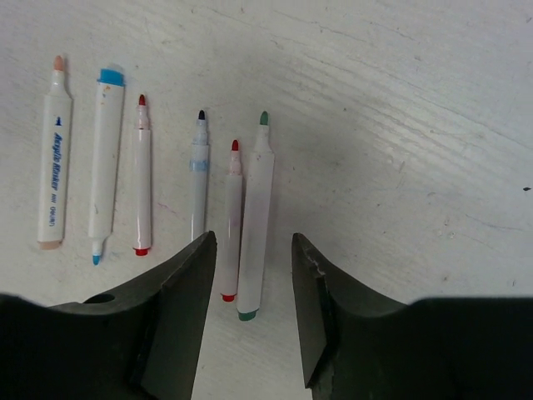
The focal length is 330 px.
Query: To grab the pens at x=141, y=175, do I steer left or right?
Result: Left.
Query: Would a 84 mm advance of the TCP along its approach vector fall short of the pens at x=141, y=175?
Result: No.
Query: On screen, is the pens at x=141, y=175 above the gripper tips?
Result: Yes.
